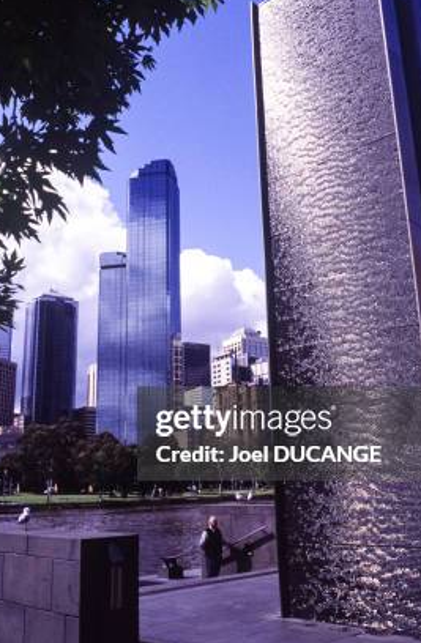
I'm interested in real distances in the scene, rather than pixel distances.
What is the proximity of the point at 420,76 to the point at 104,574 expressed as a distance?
9.46 m

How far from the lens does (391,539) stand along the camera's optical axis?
950 cm

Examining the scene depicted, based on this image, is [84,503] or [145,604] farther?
[84,503]

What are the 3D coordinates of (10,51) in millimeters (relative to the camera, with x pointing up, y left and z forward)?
(1732, 1282, 3987)

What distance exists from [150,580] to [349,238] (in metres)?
10.3

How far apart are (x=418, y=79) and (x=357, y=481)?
7007 mm

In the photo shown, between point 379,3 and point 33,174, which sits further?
point 379,3

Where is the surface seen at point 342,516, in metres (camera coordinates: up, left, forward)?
(-2.98, -2.05, 10.09)

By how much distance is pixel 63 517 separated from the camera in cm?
6401

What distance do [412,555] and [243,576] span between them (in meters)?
6.83

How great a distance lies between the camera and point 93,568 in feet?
26.0

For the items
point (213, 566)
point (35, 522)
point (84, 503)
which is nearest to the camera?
point (213, 566)

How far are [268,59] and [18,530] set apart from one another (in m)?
9.42

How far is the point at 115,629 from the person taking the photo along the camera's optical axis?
7998 mm

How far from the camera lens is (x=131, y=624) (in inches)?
322

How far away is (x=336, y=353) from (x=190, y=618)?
488 centimetres

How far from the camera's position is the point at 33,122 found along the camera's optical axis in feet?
14.6

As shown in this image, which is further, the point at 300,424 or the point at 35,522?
the point at 35,522

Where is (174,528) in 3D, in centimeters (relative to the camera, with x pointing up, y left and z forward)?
(-1650, 288, 5269)

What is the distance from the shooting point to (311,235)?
1113cm

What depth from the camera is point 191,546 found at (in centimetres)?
3884

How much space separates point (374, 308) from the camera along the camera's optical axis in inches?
400

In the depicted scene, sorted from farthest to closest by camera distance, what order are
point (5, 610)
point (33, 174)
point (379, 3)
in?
point (379, 3), point (5, 610), point (33, 174)
